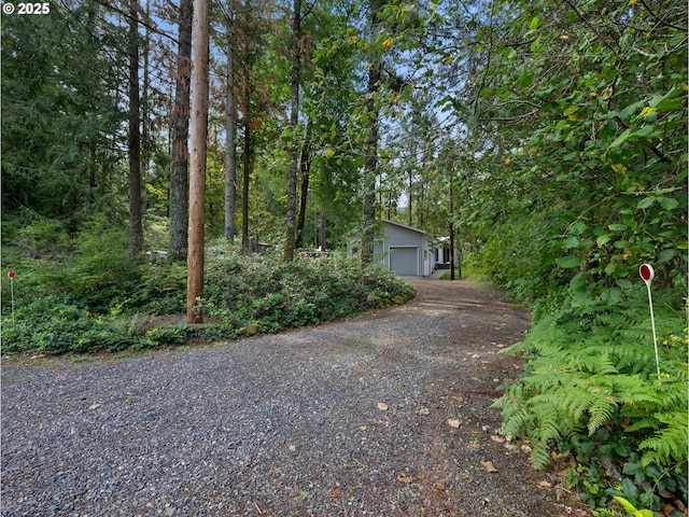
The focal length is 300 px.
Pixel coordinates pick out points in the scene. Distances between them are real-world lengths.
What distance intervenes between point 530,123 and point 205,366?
399 centimetres

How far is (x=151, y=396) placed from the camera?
275 centimetres

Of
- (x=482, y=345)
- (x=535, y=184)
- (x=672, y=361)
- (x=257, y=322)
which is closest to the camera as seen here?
(x=672, y=361)

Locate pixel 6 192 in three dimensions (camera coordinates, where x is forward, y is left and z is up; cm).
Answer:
(838, 938, 184)

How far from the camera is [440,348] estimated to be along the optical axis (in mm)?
3988

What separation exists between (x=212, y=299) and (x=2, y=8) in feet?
26.0

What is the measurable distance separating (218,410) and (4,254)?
25.4 feet

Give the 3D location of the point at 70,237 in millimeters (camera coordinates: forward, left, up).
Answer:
(8141, 7391, 566)

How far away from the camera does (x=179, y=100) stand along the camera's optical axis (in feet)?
22.9

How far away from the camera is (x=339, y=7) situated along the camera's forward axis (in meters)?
9.05

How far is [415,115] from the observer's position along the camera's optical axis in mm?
2779

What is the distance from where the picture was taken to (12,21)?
652cm

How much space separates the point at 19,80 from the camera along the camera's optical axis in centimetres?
707

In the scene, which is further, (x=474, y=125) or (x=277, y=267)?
(x=277, y=267)

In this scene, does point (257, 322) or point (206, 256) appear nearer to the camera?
point (257, 322)

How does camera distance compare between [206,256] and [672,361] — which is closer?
[672,361]

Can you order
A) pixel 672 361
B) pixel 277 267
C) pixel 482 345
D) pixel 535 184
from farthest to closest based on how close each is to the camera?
pixel 277 267 > pixel 482 345 > pixel 535 184 > pixel 672 361

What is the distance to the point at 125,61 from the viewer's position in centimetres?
817

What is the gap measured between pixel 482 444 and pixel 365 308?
4.84m

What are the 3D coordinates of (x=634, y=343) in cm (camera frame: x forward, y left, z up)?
(191, -183, -53)

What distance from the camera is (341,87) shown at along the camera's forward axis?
34.3 feet

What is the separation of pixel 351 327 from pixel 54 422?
376cm

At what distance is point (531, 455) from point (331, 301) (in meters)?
4.77
